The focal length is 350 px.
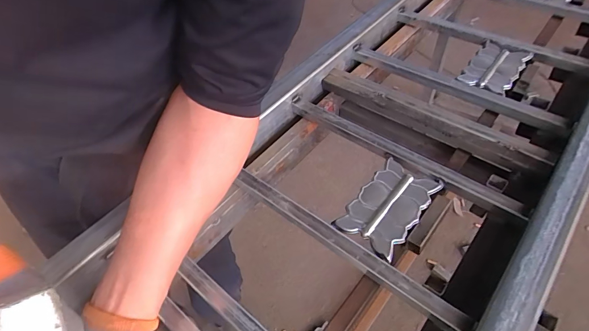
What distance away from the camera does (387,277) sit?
1.257 ft

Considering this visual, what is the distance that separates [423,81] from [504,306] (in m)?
0.397

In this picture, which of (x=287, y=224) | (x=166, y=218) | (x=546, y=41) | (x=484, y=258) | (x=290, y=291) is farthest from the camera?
(x=287, y=224)

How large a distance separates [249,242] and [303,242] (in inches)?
8.54

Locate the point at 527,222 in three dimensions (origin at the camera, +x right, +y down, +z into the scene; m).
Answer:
(0.267, 0.065, 0.406)

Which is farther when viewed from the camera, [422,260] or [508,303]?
[422,260]

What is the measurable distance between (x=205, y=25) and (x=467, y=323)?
0.361 m

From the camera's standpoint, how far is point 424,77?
2.019 feet

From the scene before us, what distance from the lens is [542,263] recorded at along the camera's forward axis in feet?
1.177

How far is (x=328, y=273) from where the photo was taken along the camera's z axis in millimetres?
1297

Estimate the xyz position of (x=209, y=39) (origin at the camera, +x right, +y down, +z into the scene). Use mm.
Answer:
(-63, -93, 262)

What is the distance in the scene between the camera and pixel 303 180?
1.671 metres

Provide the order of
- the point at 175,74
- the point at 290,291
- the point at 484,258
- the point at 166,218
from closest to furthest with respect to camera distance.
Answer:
the point at 166,218
the point at 175,74
the point at 484,258
the point at 290,291

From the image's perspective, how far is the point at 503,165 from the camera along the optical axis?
49.6cm

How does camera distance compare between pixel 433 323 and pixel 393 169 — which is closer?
pixel 433 323

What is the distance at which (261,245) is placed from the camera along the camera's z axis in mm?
1383

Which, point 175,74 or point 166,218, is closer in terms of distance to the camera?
point 166,218

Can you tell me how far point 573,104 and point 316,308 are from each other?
954 millimetres

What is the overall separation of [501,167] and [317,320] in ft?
2.876

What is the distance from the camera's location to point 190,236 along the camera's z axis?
0.344 meters

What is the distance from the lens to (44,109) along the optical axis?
26.2 cm

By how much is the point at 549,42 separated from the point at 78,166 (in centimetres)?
84.2

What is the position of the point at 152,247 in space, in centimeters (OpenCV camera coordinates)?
(-13.0, 7.5, 32.3)
